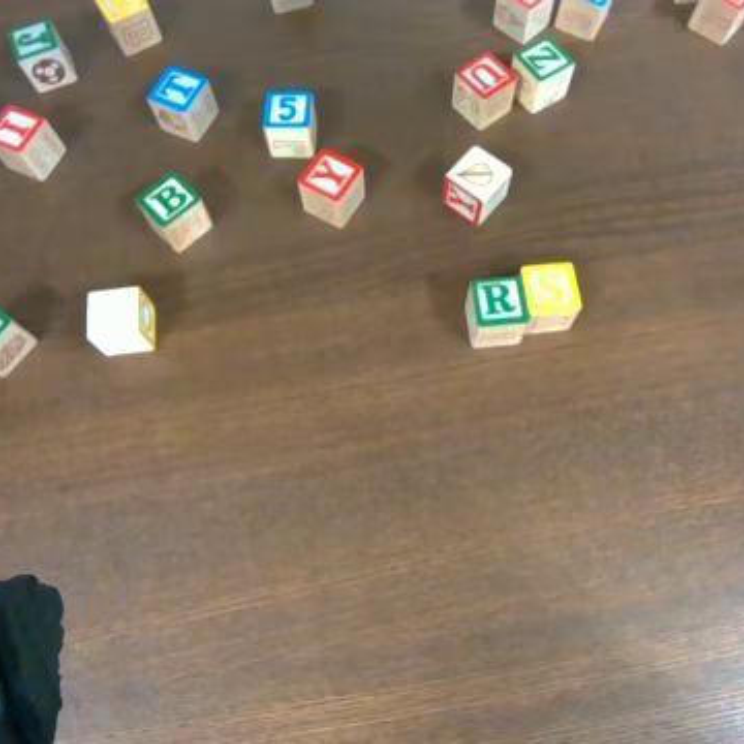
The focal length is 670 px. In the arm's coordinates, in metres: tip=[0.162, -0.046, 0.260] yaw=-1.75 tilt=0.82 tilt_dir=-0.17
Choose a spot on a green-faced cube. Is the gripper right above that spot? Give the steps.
Green-faced cube: at (172, 207)
Spot straight below the gripper: (396, 621)
Offset right in the image ≈ -0.134 m
Offset up in the image ≈ 0.232 m
Image right, in the arm's axes = (cos(yaw), sin(yaw)) = (cos(-1.75), sin(-1.75)) = (-0.178, -0.984)
Image up, in the arm's axes = (-sin(yaw), cos(yaw)) = (0.984, -0.178)
Move = offset right × image right + offset up × image up = -0.134 × (-0.178, -0.984) + 0.232 × (0.984, -0.178) = (0.252, 0.091) m
New position = tip + move = (0.162, -0.046) + (0.252, 0.091) = (0.414, 0.045) m
Distance to move = √(0.252² + 0.091²) = 0.268 m
Lined up (within 0.02 m)? 0.268 ≥ 0.02, so no
